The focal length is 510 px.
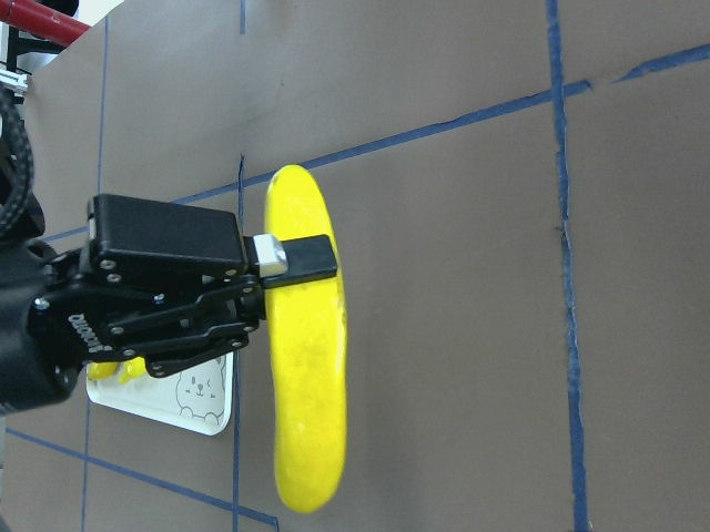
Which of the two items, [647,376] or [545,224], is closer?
[647,376]

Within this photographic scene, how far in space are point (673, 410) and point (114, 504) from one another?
0.788 m

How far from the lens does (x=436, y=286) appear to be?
46.7 cm

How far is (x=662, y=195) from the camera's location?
0.359 metres

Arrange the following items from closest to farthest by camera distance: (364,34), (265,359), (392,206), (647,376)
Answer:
1. (647,376)
2. (392,206)
3. (364,34)
4. (265,359)

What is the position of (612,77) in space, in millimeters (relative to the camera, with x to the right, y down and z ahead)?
(193, -141, 386)

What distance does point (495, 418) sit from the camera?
422 millimetres

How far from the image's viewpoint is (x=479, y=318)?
438 mm

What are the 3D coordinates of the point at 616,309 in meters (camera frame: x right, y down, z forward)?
(0.188, 0.033, 0.371)

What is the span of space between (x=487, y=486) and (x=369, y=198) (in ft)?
0.938

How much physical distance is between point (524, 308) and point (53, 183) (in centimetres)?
101.6

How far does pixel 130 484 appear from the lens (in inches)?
30.25

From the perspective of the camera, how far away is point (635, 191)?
37.0 centimetres

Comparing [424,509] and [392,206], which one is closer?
[424,509]

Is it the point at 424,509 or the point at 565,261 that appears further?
the point at 424,509

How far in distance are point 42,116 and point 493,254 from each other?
3.654 feet

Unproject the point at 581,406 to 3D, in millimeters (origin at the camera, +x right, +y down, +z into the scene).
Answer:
(167, 106, 381)

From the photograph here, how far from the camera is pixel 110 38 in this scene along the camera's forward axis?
945mm

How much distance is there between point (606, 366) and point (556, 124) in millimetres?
191

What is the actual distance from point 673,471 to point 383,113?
39.0 centimetres

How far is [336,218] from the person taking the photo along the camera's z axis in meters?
0.551

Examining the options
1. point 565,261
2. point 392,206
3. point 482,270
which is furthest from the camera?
point 392,206

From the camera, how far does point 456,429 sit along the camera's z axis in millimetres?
443
